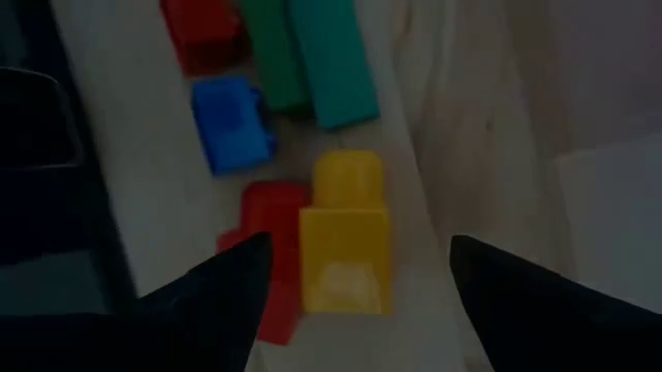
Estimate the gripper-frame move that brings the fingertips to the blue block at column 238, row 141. Left by 4.5 centimetres, up by 3.0 centimetres, forward by 2.1 centimetres.
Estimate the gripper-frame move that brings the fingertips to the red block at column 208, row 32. Left by 5.5 centimetres, up by 6.6 centimetres, forward by 3.3 centimetres.
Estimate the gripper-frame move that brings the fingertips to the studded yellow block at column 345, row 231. Left by 0.7 centimetres, up by 0.3 centimetres, forward by 0.4 centimetres.
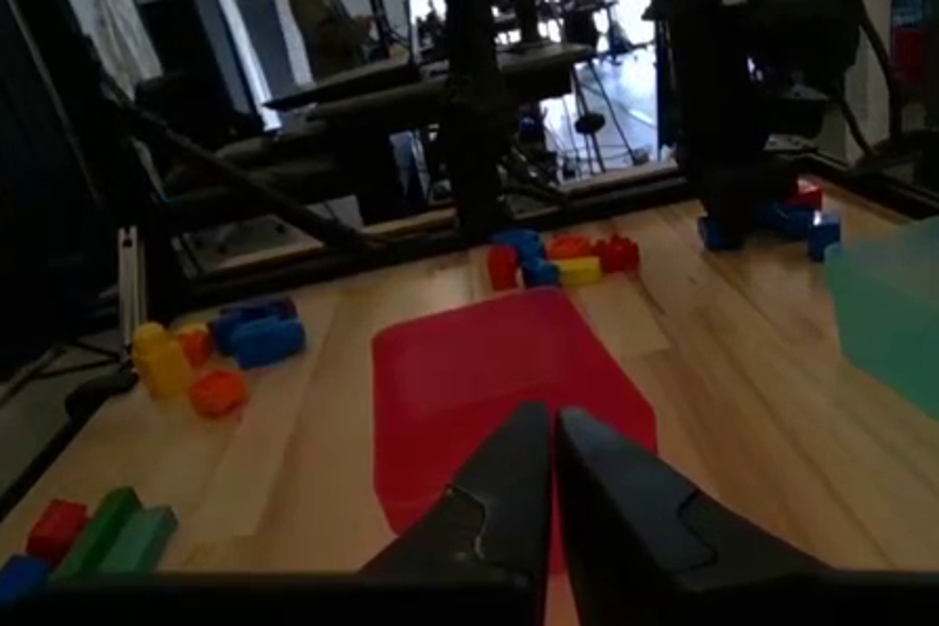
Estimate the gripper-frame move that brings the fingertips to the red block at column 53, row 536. Left by 25.5 centimetres, down by 19.1 centimetres, forward by 21.2 centimetres.
